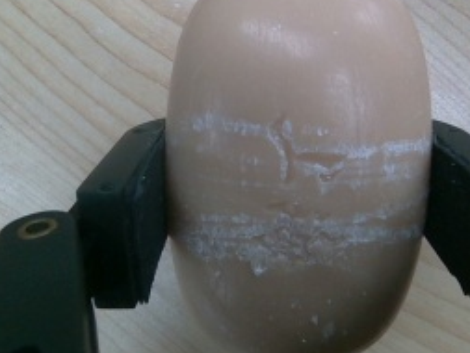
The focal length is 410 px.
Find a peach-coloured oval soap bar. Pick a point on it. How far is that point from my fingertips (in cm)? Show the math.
Where the fingertips would meet: pixel (300, 158), depth: about 11.2 cm
Peach-coloured oval soap bar: pixel (298, 129), depth: about 7.5 cm
Forward = object depth - fingertip depth = 7.5 - 11.2 = -3.7 cm
Right of the fingertips: about -0.3 cm
Down from the fingertips: about -0.8 cm
Distance = sqrt(forward^2 + right^2 + down^2) = sqrt((-3.7)^2 + (-0.3)^2 + (-0.8)^2) = 3.8 cm
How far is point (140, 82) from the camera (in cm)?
14.3
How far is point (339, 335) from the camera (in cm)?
8.1
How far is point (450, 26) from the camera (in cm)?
13.8
